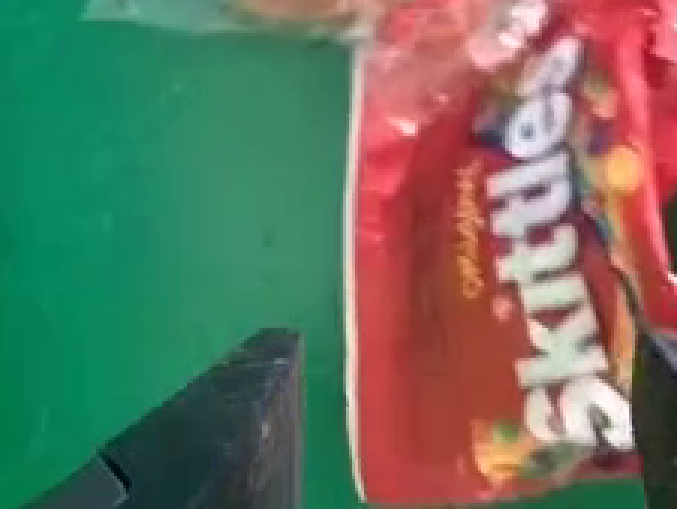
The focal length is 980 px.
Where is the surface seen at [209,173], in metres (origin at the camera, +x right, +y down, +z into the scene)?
(-0.021, -0.014, 0.163)

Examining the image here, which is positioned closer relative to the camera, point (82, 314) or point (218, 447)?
point (218, 447)

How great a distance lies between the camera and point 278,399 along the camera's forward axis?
0.09 m

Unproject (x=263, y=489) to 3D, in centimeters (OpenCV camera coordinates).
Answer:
(-0.6, 2.1, 8.8)

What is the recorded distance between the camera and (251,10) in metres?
0.16

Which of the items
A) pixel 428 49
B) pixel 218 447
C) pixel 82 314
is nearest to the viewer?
pixel 218 447

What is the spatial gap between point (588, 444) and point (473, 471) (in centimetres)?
1.9

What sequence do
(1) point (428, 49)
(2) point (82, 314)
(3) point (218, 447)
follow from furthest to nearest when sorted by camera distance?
(2) point (82, 314) → (1) point (428, 49) → (3) point (218, 447)

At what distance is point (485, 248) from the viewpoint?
0.14 meters

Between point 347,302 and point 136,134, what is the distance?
4.7cm

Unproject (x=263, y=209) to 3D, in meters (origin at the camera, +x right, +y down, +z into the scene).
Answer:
(-0.012, -0.008, 0.161)

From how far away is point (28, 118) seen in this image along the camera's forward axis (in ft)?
0.56

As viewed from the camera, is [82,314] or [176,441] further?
[82,314]

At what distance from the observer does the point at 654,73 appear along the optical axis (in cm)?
12.8

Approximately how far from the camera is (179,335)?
16.3 centimetres

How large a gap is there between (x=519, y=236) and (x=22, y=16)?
3.83 inches

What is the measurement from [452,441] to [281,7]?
0.244 ft

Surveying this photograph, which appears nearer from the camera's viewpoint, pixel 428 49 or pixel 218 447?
pixel 218 447

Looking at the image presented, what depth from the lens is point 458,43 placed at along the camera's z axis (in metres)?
0.14

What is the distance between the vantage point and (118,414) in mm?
165

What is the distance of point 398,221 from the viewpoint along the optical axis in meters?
0.15
